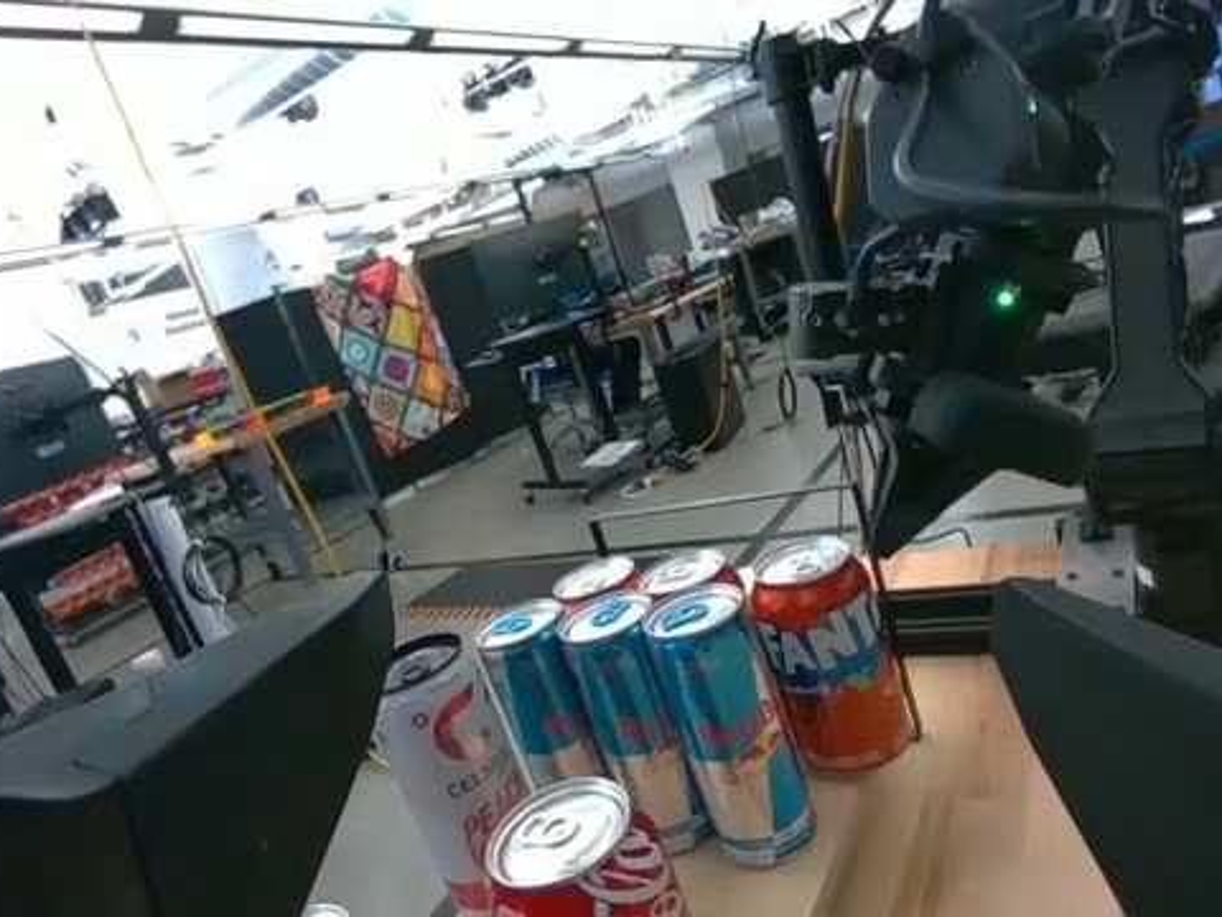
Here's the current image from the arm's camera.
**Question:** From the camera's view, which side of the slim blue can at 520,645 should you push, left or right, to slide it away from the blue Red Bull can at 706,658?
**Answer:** right

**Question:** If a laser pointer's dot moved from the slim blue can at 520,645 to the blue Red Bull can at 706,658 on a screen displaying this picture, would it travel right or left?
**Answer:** right

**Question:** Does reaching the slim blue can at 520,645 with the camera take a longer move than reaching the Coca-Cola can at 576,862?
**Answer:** yes

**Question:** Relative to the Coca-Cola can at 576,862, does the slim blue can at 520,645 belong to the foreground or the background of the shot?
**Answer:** the background

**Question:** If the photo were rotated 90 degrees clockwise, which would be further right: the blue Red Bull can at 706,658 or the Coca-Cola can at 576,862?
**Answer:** the blue Red Bull can

